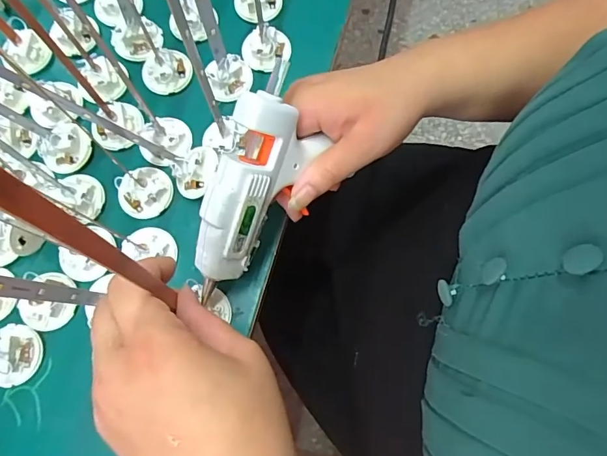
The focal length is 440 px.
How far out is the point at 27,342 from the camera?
0.294m

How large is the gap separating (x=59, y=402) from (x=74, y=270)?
0.085 metres

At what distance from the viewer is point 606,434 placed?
124 mm

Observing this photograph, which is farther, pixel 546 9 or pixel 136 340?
pixel 546 9

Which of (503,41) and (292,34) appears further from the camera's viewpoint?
(292,34)

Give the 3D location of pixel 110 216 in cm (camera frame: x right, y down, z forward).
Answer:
(-13.9, -0.8, 32.1)

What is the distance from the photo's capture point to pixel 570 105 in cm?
18.6

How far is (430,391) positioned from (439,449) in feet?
0.075

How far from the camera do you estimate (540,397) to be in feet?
0.464

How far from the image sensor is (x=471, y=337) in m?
0.173

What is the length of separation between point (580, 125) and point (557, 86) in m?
0.033

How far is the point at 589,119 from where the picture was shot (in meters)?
0.176

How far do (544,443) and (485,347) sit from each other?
3.7 centimetres

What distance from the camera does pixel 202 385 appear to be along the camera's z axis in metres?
0.174

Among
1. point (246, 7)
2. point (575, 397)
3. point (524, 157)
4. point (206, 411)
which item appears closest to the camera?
point (575, 397)

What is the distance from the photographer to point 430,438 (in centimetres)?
17.7

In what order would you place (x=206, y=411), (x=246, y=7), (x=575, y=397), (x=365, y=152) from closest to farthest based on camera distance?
(x=575, y=397), (x=206, y=411), (x=365, y=152), (x=246, y=7)

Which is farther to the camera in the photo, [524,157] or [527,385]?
[524,157]

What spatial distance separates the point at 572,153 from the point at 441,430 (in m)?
0.119

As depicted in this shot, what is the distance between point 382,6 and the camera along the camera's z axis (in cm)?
119.0

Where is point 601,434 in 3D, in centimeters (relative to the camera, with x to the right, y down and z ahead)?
(8.4, 5.8, 12.5)

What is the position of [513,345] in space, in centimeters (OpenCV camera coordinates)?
(7.4, 4.1, 15.7)

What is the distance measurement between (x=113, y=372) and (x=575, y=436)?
0.161m
